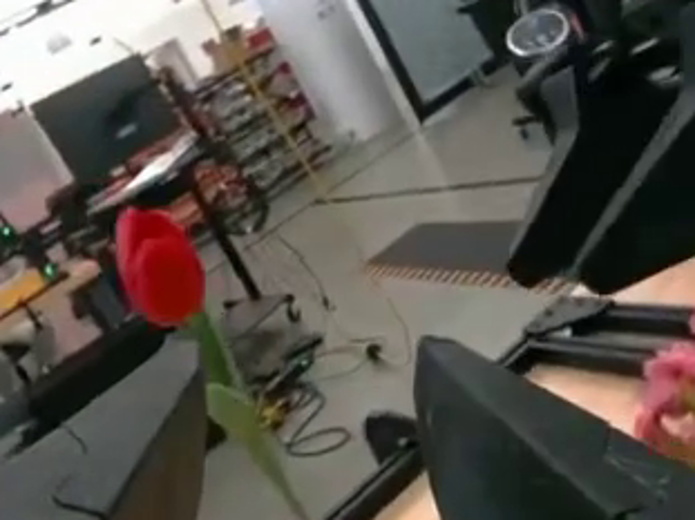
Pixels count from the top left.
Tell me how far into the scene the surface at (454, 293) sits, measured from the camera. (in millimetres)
The camera is 2961 millimetres from the surface at (454, 293).

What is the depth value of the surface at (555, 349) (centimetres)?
Depth: 66.3 centimetres.

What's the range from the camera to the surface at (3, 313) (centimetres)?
I'd say 262.0 centimetres.

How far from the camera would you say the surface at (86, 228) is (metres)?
Somewhere near 3.176 metres.

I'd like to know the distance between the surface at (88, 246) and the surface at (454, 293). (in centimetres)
roughly 160.8 centimetres

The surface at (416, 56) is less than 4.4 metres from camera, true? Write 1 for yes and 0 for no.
0

